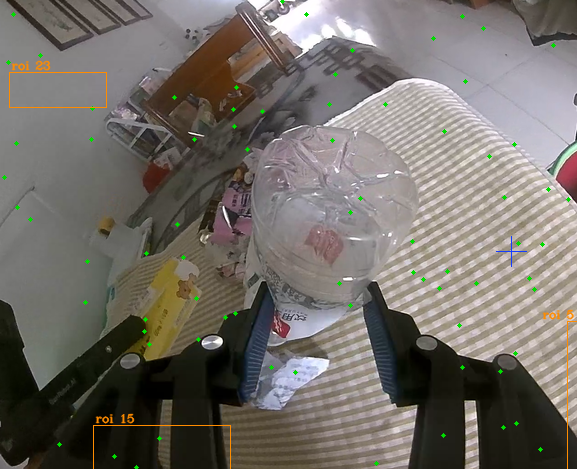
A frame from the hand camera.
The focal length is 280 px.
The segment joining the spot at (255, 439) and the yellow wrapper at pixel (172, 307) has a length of 6.6 inches.
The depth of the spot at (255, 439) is 9.2 inches.
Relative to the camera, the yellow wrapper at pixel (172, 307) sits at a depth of 7.9 inches.
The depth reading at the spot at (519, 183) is 7.0 inches.
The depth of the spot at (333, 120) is 14.8 inches.
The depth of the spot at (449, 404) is 1.9 inches.
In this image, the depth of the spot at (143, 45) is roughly 64.4 inches.
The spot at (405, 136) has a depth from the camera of 11.2 inches.
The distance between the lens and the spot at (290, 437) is 8.4 inches.
